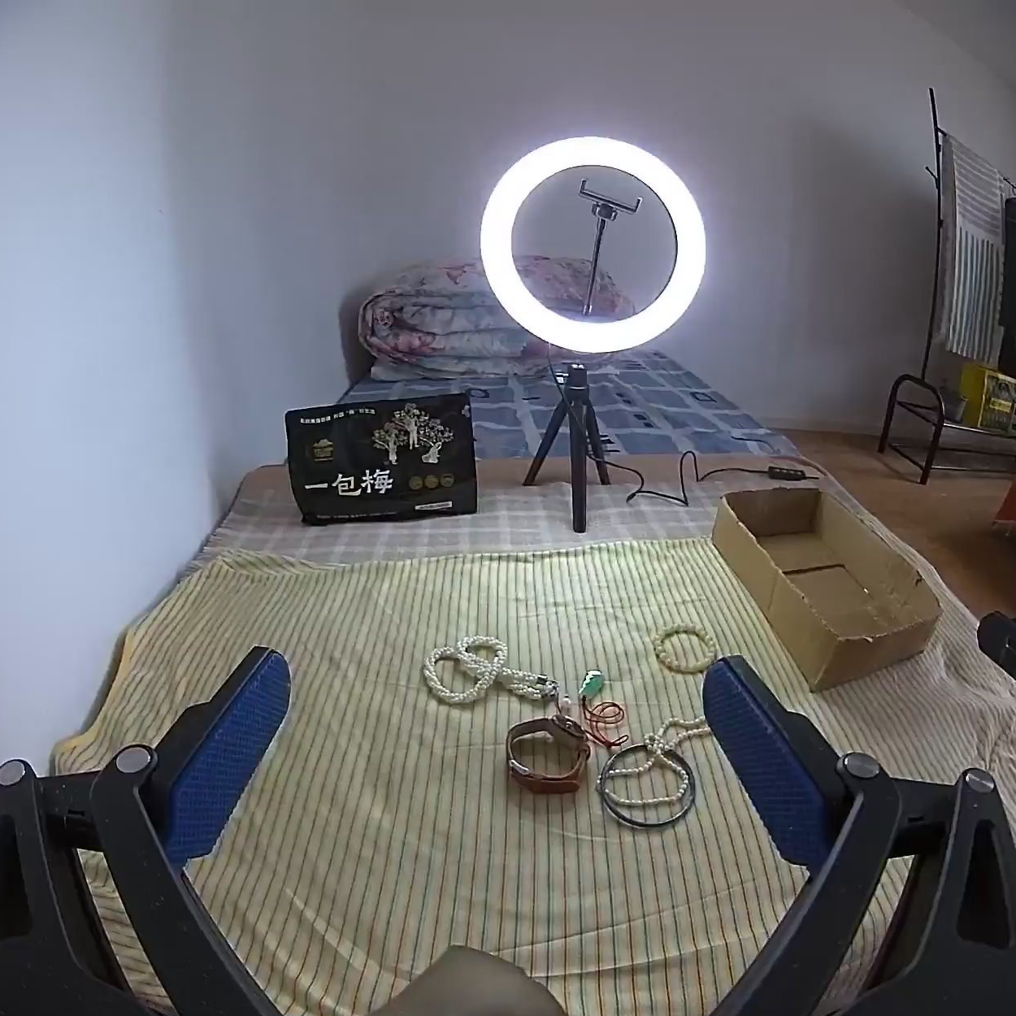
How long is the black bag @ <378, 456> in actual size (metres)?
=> 0.24
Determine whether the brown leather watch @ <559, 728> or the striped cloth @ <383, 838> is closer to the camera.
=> striped cloth
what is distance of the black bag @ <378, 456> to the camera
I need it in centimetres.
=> 61
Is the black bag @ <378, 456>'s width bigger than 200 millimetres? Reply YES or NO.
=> NO
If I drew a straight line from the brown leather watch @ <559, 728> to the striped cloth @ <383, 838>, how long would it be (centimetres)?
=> 15
